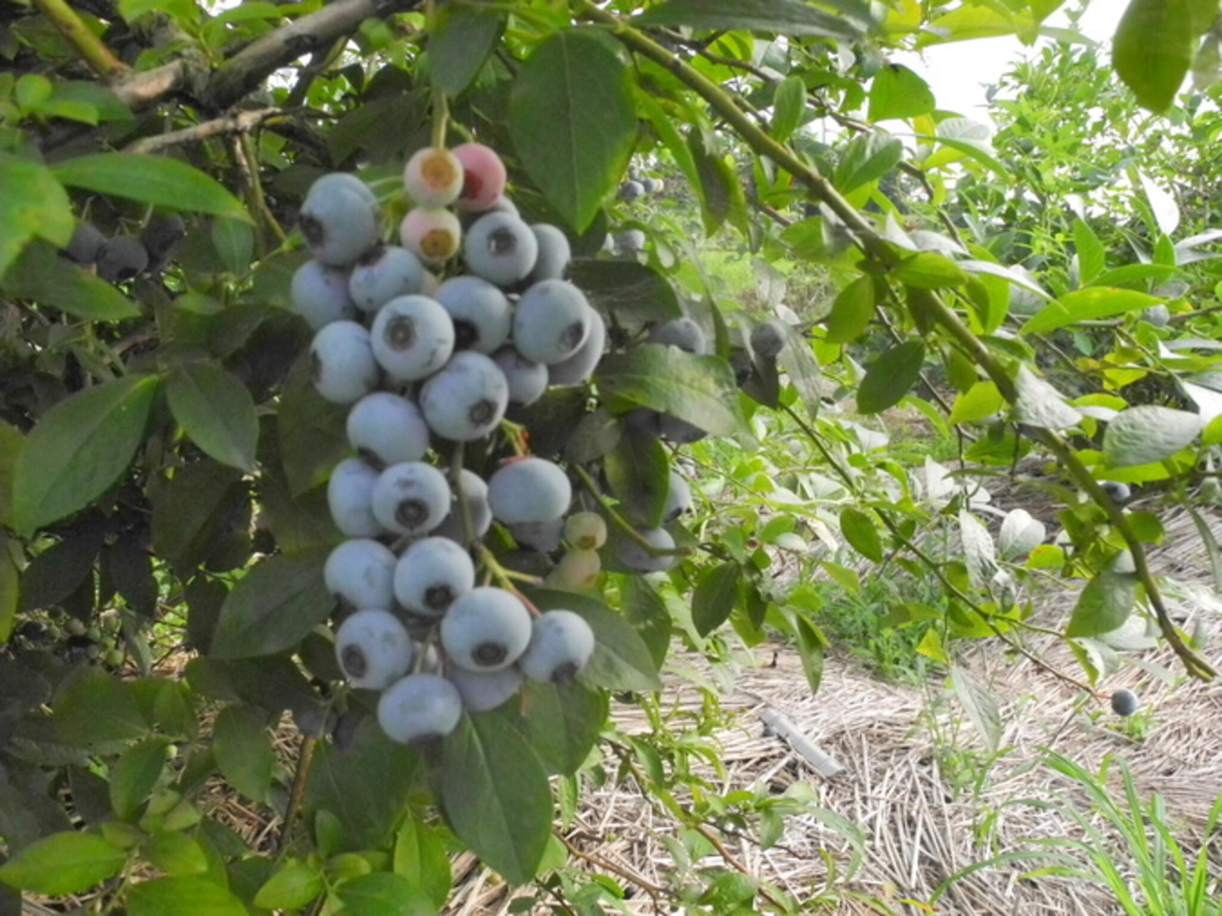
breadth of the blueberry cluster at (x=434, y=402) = 4 centimetres
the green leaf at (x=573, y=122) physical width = 2 centimetres
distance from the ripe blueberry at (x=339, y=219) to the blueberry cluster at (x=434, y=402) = 4 centimetres
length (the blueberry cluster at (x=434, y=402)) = 10 centimetres
